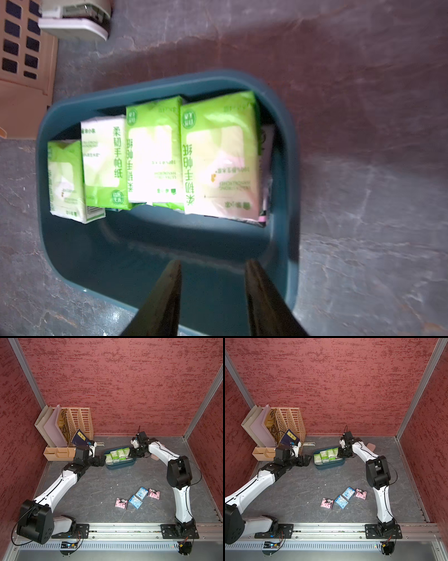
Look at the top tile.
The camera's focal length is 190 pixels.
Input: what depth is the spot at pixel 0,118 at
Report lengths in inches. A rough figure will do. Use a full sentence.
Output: The depth of the spot at pixel 0,118 is 9 inches.
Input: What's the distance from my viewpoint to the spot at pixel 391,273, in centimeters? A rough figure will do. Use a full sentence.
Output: The spot at pixel 391,273 has a depth from the camera of 15 centimeters.
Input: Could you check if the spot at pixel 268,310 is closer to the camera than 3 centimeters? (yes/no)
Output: no
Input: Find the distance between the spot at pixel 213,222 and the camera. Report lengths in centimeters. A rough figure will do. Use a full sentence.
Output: Measured from the camera, the spot at pixel 213,222 is 19 centimeters away.
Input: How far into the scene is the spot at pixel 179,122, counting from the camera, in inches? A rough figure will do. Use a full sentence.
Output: From the lens, the spot at pixel 179,122 is about 5 inches away.
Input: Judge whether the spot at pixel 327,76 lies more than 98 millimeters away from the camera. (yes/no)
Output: yes
